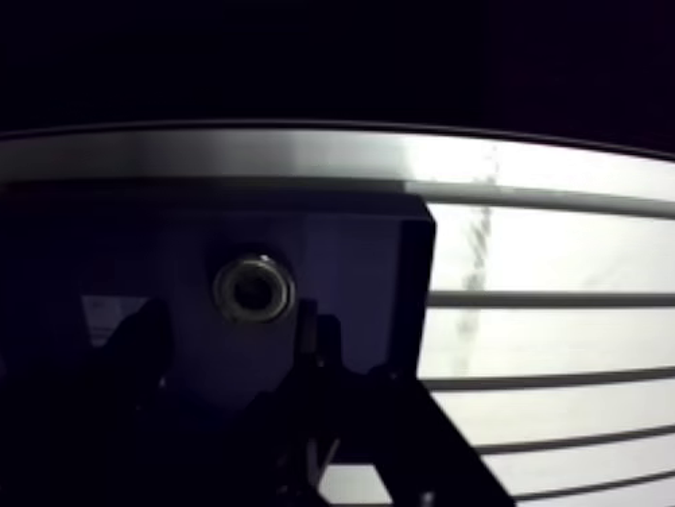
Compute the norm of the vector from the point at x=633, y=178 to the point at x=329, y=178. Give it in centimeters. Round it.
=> 14 centimeters
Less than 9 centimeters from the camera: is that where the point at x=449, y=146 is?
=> no
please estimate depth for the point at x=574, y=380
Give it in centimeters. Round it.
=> 26 centimeters
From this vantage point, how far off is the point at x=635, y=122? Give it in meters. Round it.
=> 0.20 meters
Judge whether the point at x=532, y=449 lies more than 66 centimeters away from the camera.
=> no
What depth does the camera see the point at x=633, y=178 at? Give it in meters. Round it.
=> 0.21 meters
